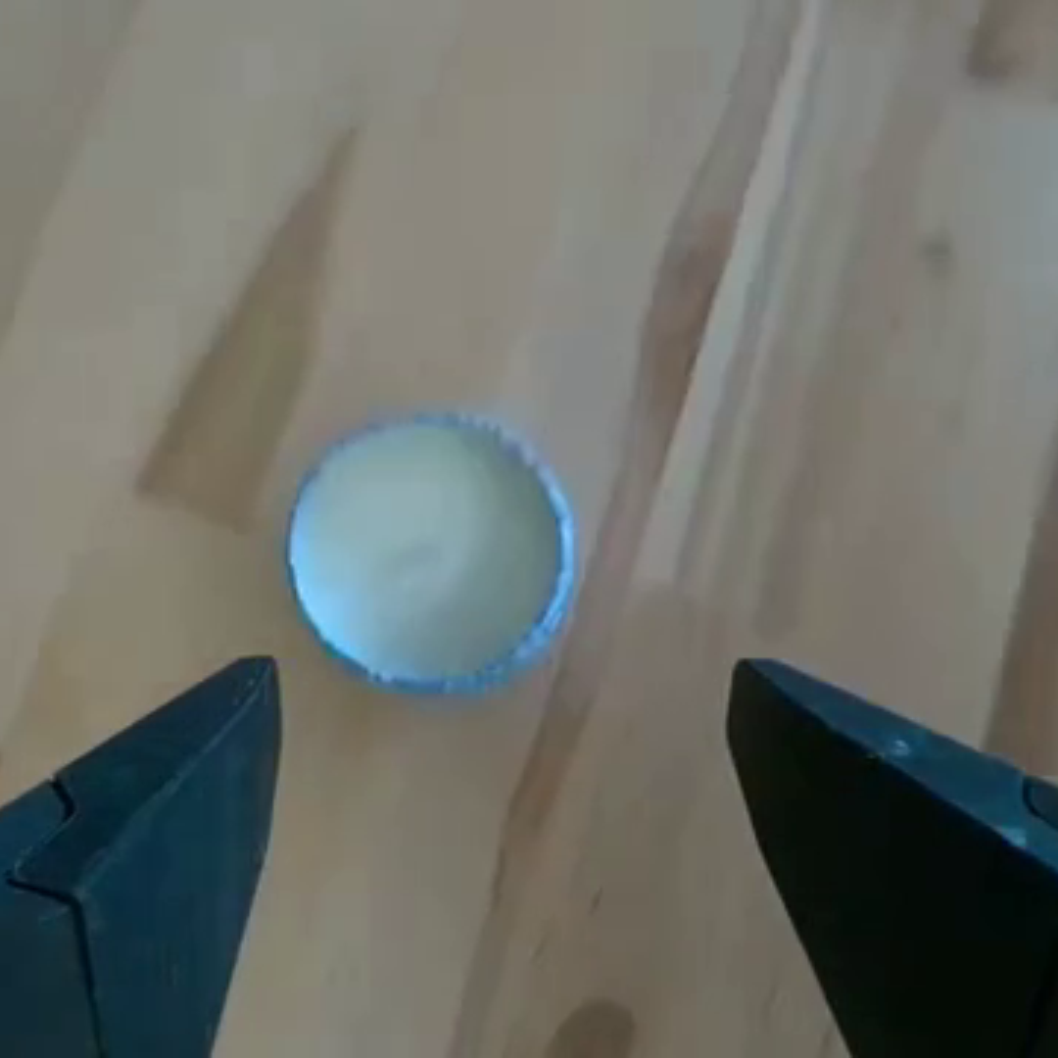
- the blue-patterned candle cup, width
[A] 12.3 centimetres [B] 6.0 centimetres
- [B]
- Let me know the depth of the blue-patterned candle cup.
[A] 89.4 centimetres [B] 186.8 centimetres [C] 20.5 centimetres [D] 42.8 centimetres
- [C]
